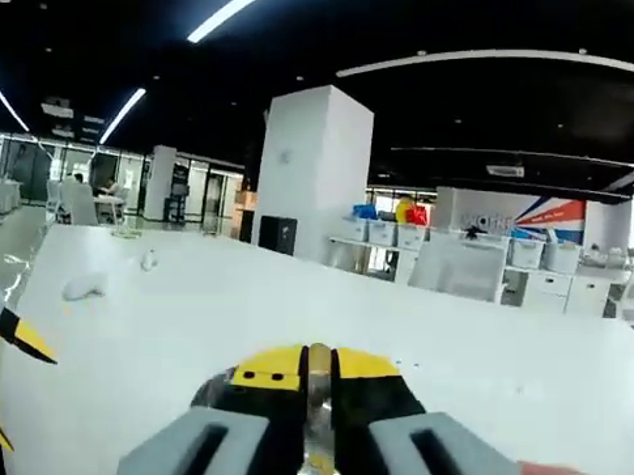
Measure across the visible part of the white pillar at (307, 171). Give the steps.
True size ≈ 143.1 cm
Opposite edges: (260, 165), (366, 179)
Apparent size = sqrt((366 - 260)^2 + (179 - 165)^2) = 107 px
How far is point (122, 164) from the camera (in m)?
5.948
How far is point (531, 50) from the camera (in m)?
1.696
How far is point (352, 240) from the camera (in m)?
2.810
